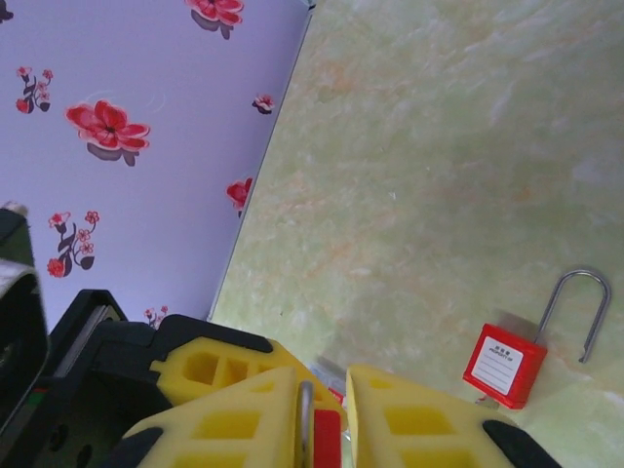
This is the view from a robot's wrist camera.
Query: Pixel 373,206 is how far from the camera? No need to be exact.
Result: 42 cm
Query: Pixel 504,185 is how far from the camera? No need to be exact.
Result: 31 cm
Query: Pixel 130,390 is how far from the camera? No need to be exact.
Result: 12 cm
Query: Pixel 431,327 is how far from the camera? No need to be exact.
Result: 33 cm
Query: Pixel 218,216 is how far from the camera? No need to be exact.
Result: 72 cm
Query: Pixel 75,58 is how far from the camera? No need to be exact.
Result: 55 cm
